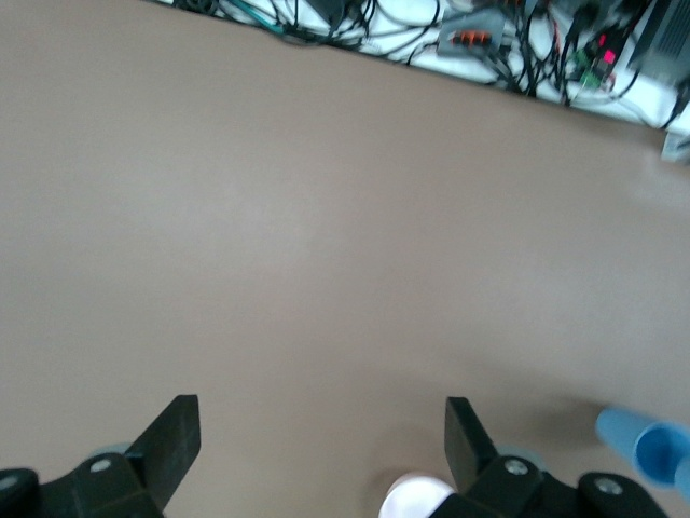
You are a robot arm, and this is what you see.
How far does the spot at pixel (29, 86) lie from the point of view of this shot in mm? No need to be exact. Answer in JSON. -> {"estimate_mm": 662}
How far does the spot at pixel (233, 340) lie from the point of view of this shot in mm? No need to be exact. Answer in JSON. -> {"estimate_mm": 647}
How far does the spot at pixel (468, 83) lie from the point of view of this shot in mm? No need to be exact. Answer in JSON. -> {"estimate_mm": 640}
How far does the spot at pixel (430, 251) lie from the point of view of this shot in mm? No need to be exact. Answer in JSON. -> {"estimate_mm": 639}
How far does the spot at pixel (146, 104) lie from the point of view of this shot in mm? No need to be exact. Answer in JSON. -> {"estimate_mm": 656}
